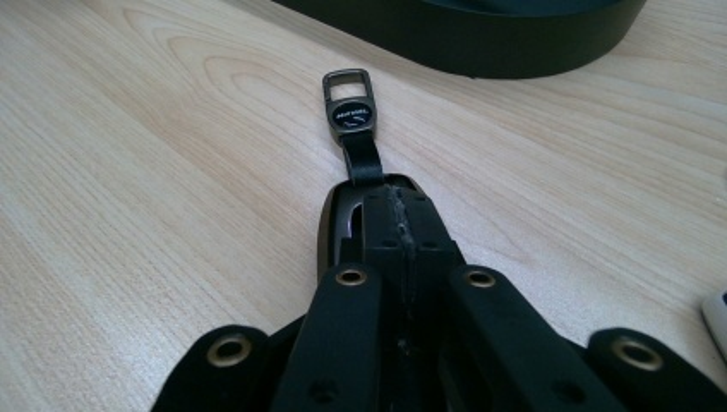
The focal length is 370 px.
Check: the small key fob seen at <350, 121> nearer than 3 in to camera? Nope.
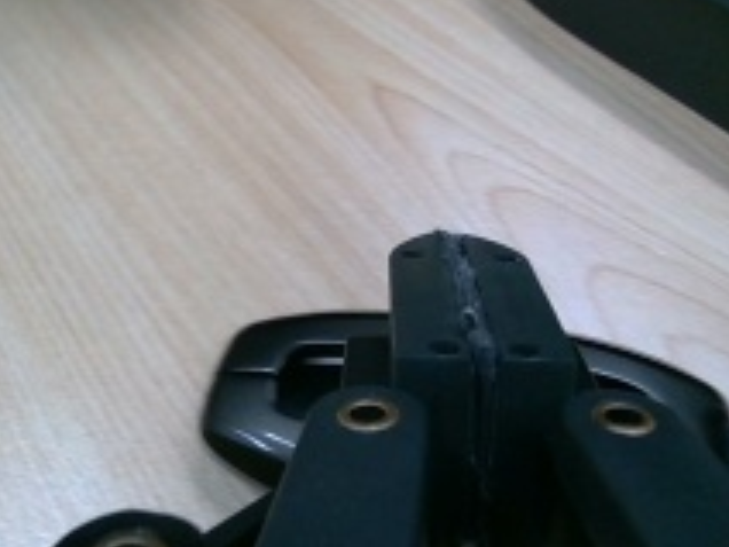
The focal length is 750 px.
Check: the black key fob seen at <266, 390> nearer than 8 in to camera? Yep.
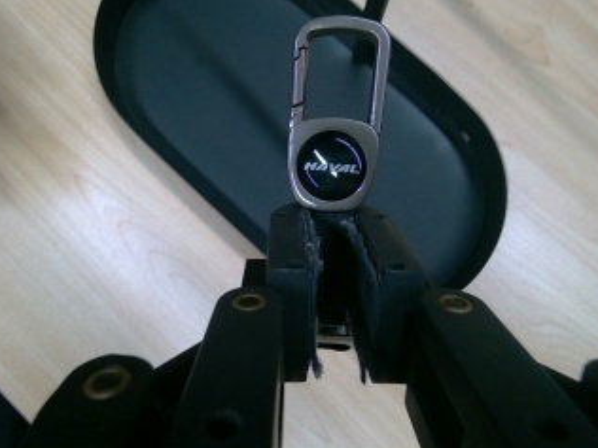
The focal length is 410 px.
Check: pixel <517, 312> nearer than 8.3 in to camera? Nope.
